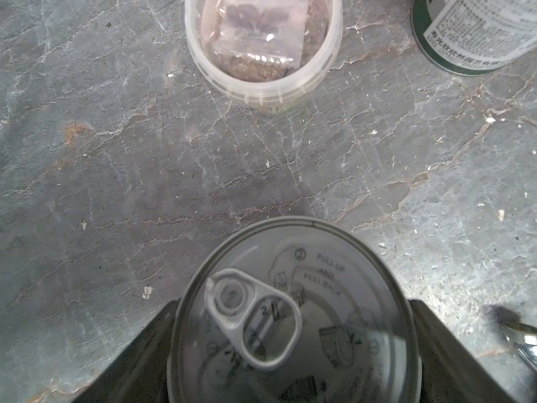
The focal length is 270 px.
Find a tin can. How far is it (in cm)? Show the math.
Location: (296, 333)
Edges: (176, 316), (412, 316)
Size in the image = 412 - 176 = 236 px
Physical size ≈ 7.4 cm
Distance from the camera = focal length · physical size / size in the image = 270 · 7.4 / 236 = 8.5 cm
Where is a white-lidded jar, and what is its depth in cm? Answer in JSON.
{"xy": [272, 96], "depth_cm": 11.2}
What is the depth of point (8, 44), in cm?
18.8
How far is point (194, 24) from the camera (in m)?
0.114
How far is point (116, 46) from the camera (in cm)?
18.4
